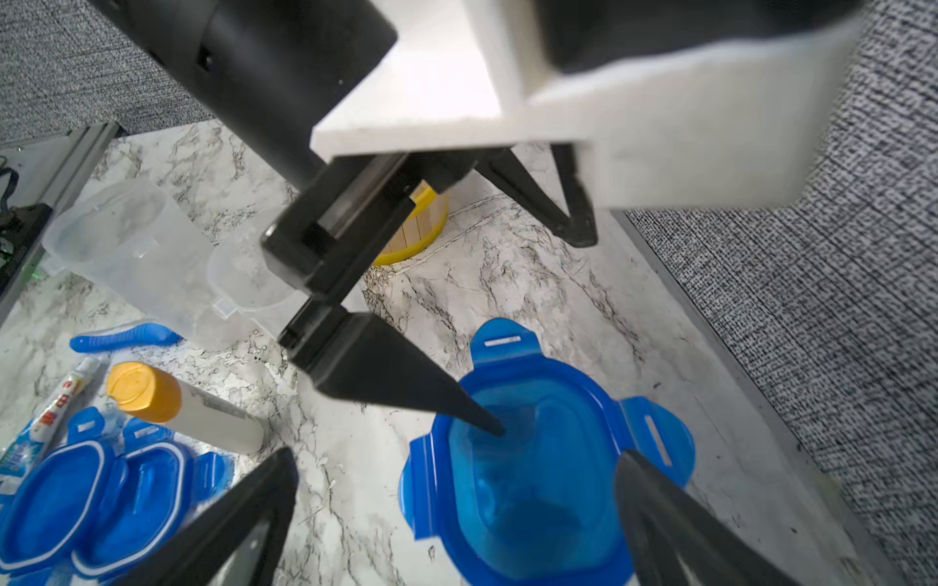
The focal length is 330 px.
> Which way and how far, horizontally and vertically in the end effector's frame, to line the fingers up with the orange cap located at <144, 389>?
To center the orange cap located at <144, 389> on the tool axis, the gripper moves 17.7 cm left and 4.4 cm down.
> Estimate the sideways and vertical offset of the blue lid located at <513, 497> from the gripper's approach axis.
To center the blue lid located at <513, 497> on the tool axis, the gripper moves 2.0 cm right and 3.5 cm down.
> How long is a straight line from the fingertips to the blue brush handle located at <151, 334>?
Distance from the claw tips to the blue brush handle located at <151, 334> is estimated at 38.5 cm.
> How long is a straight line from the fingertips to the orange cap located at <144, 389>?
Distance from the claw tips to the orange cap located at <144, 389> is estimated at 19.7 cm.
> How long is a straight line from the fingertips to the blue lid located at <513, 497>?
Distance from the claw tips to the blue lid located at <513, 497> is estimated at 4.3 cm.
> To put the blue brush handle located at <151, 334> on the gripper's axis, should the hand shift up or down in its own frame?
In the gripper frame, pointing straight at the blue brush handle located at <151, 334> requires the gripper to move down.
